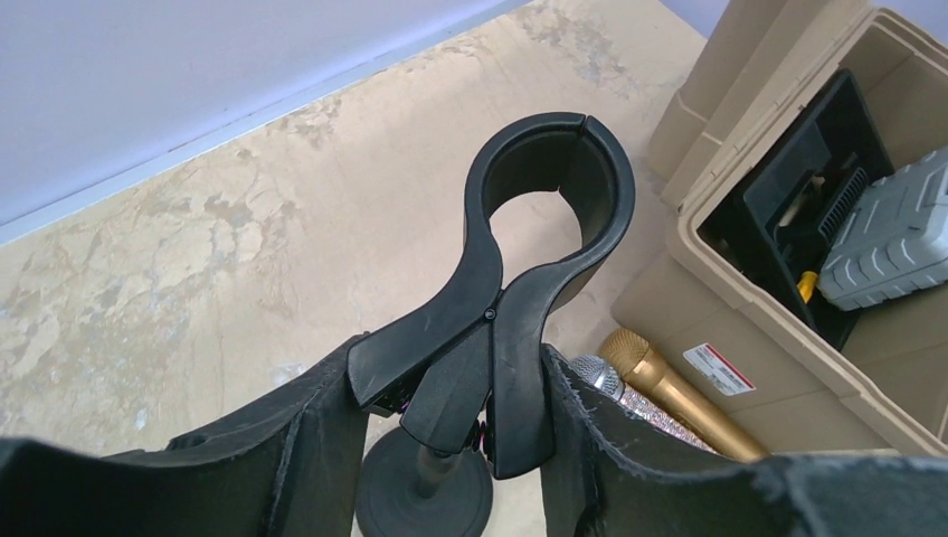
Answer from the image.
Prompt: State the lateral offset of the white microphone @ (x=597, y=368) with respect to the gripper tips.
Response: Right 10.9 cm.

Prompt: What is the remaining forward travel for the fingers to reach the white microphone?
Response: 13.5 cm.

